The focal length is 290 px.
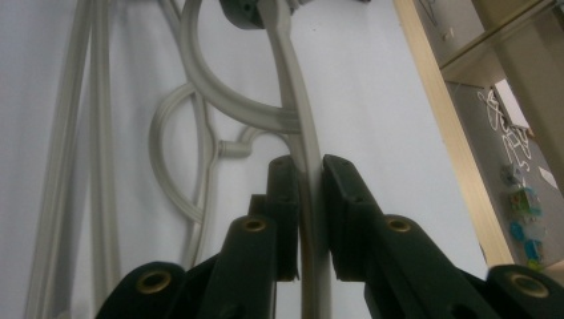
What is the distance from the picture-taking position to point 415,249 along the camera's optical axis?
0.196 feet

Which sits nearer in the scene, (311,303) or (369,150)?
(311,303)

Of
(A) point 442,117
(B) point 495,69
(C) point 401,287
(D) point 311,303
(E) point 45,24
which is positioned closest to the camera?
(C) point 401,287

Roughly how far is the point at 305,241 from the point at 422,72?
0.46 metres

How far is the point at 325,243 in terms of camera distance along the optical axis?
0.09 meters

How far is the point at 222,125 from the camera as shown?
0.26 meters

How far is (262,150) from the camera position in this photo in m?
0.27

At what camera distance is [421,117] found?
39.0 cm

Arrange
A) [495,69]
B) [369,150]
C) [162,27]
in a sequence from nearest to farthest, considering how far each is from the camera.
[162,27] → [369,150] → [495,69]

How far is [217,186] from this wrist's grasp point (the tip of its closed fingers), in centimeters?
13.8

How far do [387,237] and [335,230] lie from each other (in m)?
0.02

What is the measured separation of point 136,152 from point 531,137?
262.0 cm

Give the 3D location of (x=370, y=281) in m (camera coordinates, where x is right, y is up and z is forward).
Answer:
(0.022, -0.030, 0.071)

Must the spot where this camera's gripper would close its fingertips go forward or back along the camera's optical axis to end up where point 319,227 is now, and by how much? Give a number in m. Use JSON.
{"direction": "back", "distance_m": 0.025}

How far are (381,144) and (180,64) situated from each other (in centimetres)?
23.2

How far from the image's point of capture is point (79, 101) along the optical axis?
0.692ft

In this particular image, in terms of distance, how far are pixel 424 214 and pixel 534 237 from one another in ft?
5.90

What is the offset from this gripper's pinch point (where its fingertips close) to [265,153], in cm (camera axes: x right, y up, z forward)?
(-2.4, 1.2, 15.3)

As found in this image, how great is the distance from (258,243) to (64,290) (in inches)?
6.97

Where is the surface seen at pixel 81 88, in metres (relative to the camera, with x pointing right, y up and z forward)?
(-0.150, 0.053, 0.215)

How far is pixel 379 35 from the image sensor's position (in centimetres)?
41.6

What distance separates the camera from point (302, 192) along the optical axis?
0.09 m

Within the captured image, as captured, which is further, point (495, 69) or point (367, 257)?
point (495, 69)

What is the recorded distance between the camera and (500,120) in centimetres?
196.4

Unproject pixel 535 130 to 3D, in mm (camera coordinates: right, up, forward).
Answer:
(1189, 133, 1345)

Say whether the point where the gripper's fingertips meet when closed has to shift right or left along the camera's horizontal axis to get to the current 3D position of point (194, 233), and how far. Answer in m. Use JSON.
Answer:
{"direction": "left", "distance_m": 0.072}

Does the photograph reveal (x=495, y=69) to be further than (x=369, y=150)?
Yes
